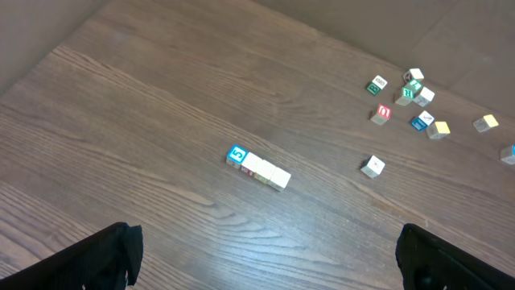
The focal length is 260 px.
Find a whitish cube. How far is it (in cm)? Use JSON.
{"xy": [372, 167], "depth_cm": 52.7}
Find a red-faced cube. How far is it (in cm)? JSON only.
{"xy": [380, 118], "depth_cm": 59.3}
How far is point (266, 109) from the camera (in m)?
0.575
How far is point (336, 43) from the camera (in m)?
0.699
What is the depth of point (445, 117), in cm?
65.6
